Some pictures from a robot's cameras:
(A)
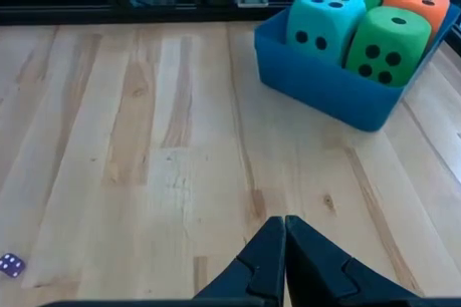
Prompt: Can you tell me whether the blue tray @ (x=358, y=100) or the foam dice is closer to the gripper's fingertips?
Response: the blue tray

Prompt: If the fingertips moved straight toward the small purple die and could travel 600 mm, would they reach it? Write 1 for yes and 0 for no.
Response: 1

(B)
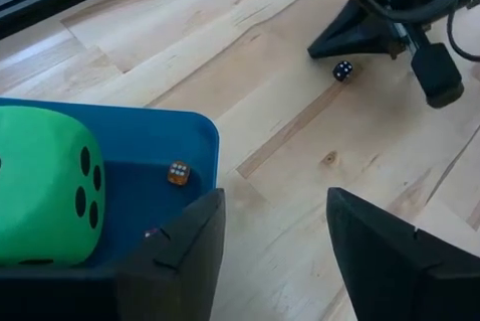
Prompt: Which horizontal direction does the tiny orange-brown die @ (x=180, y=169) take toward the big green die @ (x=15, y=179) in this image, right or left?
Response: left

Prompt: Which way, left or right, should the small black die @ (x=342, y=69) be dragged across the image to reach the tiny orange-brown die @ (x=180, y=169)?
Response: left

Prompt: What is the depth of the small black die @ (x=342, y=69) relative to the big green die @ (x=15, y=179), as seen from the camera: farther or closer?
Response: farther

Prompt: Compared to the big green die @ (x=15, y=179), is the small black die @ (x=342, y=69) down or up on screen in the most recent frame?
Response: up

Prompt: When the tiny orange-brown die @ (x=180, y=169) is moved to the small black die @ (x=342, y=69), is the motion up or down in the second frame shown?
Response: up

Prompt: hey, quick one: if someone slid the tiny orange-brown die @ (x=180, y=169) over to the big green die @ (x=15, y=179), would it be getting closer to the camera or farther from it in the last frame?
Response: closer

